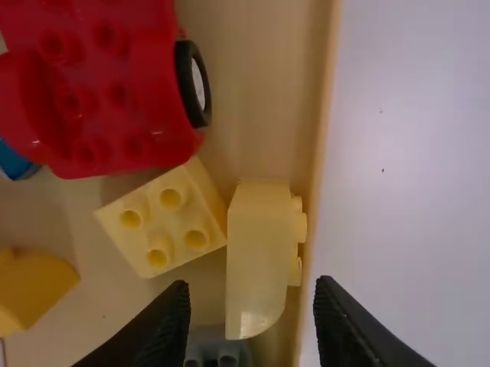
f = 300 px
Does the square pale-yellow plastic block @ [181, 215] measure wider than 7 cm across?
Nope.
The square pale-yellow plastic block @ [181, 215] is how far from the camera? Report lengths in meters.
Roughly 0.104 m.
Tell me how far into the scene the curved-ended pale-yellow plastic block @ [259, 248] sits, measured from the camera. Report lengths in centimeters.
Roughly 9.2 cm.
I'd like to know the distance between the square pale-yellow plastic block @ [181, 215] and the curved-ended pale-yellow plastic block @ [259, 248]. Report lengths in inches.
Roughly 1.2 in.
